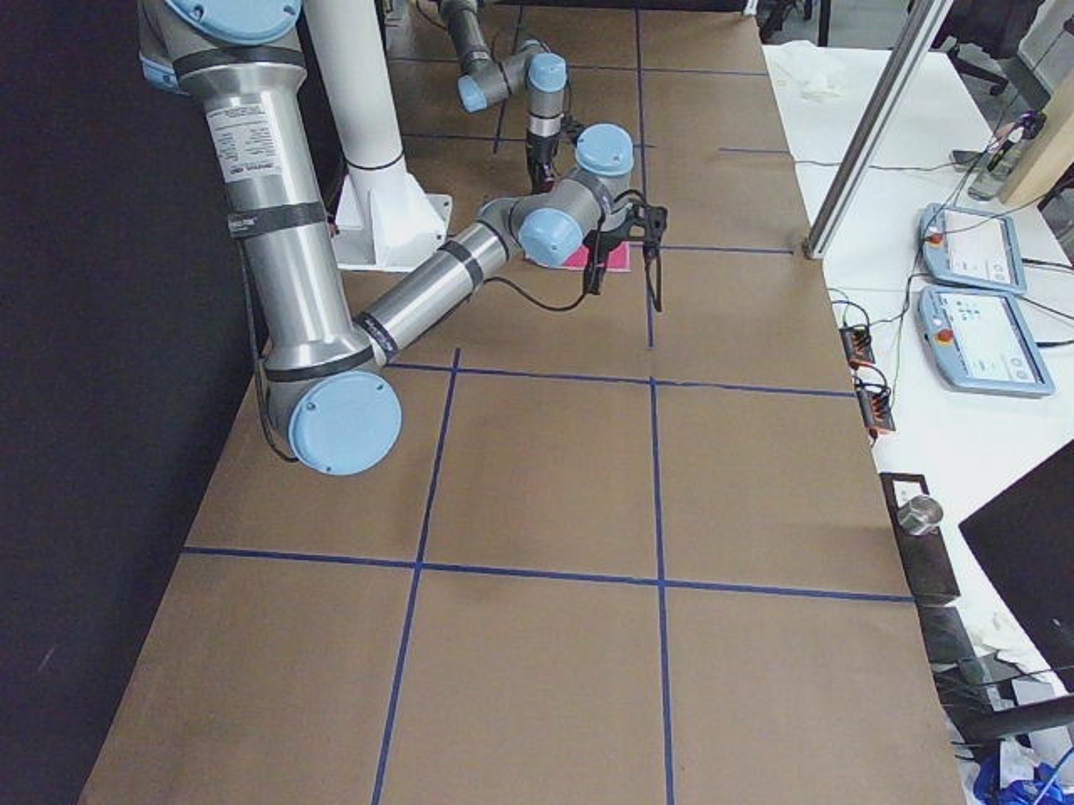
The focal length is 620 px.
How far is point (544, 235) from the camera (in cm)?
79.6
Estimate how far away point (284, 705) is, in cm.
90.7
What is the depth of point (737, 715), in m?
0.896
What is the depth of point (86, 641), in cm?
96.3
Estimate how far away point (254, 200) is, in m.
0.589
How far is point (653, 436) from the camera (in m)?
1.168
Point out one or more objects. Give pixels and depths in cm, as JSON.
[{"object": "aluminium frame post", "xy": [918, 31], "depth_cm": 102.4}, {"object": "metal cup", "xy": [922, 514], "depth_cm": 109.6}, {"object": "black monitor", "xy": [1022, 542], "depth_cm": 89.0}, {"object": "black tray", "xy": [925, 566], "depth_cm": 106.1}]
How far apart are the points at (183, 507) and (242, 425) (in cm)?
19.5
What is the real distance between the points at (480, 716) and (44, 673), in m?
0.620
